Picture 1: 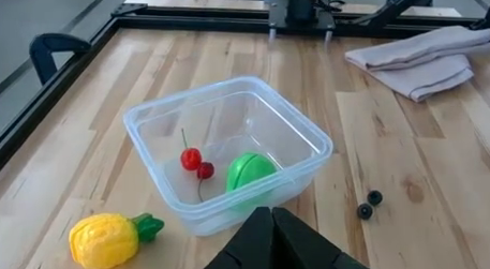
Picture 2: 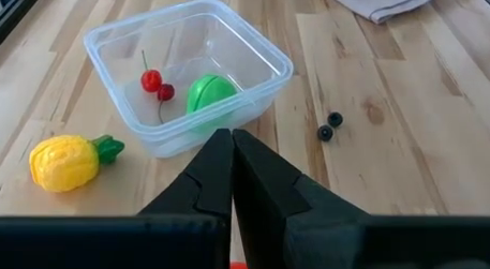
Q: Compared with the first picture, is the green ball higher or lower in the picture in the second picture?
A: higher
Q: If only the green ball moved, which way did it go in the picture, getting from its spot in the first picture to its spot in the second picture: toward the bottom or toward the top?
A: toward the top
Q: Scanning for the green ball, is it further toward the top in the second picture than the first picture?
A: yes
